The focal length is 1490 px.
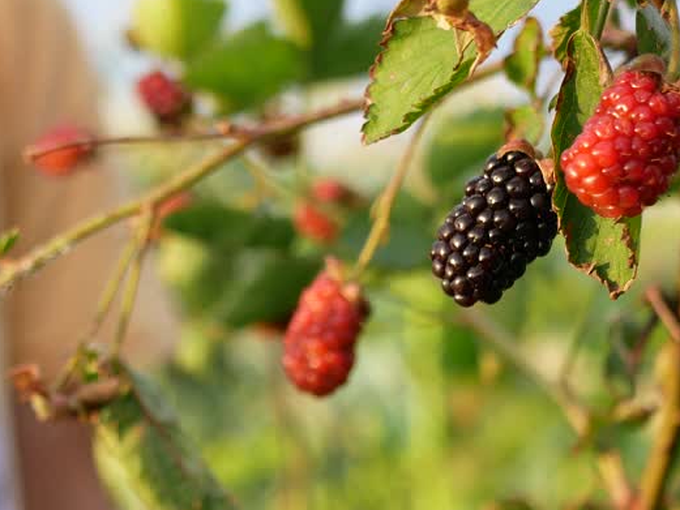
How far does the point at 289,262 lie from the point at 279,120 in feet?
0.47

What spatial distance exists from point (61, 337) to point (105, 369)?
2.63 ft

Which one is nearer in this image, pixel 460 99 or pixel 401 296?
pixel 401 296

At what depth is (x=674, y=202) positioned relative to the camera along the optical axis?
525 mm

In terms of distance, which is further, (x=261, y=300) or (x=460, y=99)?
(x=460, y=99)

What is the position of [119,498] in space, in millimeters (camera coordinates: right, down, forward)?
(-248, 275, 1658)

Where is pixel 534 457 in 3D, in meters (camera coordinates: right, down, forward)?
(0.26, 0.27, 2.01)

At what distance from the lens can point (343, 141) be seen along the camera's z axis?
2.03 m

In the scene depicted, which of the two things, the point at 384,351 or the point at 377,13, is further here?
the point at 384,351

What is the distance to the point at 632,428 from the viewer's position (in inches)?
18.2

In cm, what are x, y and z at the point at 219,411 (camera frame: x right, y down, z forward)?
(-22, 29, 277)

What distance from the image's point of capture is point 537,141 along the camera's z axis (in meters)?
0.34

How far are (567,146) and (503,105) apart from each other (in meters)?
0.23

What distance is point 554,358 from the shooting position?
1.74m

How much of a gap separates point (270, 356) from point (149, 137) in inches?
34.8

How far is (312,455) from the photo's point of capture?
4.83 ft

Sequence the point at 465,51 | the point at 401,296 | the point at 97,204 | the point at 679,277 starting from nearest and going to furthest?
the point at 465,51, the point at 679,277, the point at 401,296, the point at 97,204

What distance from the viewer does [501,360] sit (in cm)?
67

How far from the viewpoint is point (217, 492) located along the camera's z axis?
36 cm

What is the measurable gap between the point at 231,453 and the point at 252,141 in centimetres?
140

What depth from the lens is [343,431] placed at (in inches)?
84.8

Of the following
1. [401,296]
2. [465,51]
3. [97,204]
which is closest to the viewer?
[465,51]

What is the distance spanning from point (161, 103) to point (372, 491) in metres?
1.42
